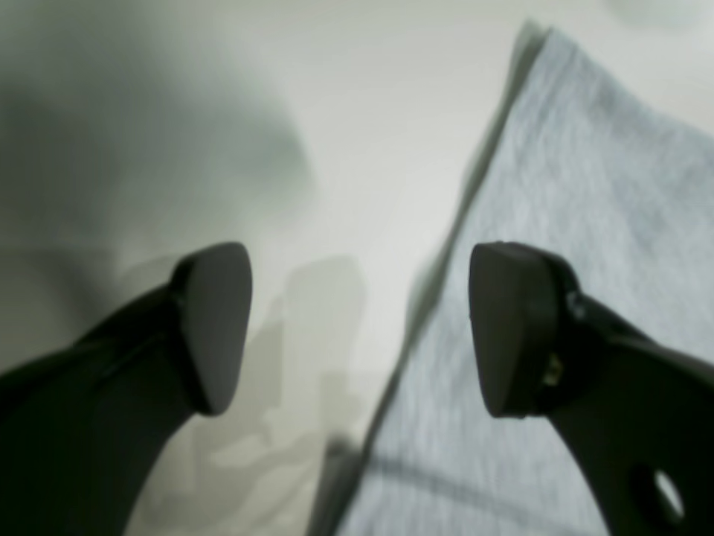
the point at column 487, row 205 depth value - 19.7 cm
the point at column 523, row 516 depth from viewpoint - 19.6 cm
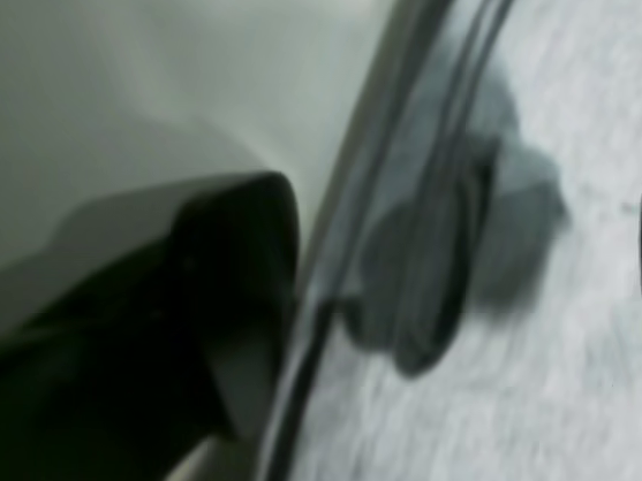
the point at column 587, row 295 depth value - 14.0 cm
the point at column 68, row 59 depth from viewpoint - 11.5 cm
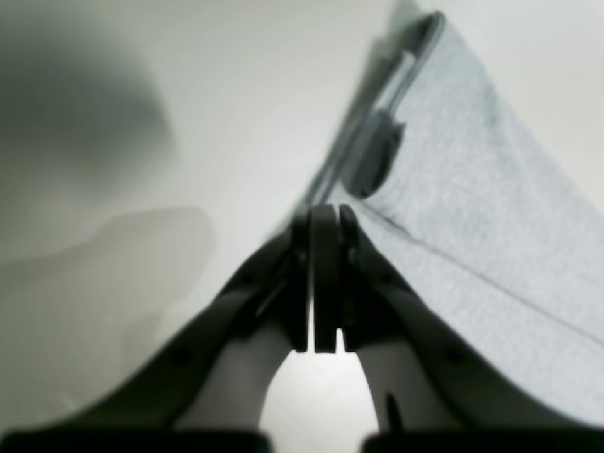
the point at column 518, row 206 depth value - 25.0 cm
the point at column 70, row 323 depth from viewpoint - 15.6 cm
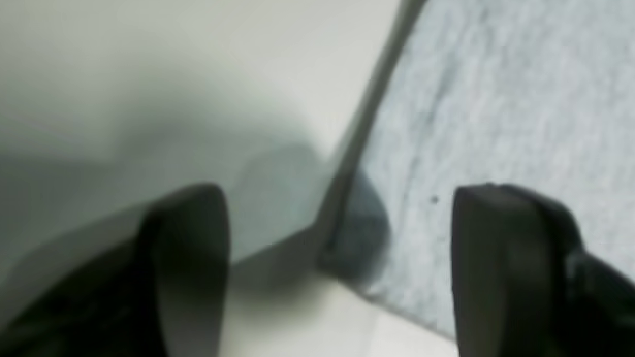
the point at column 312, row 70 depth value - 13.6 cm
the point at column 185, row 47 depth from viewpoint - 12.5 cm
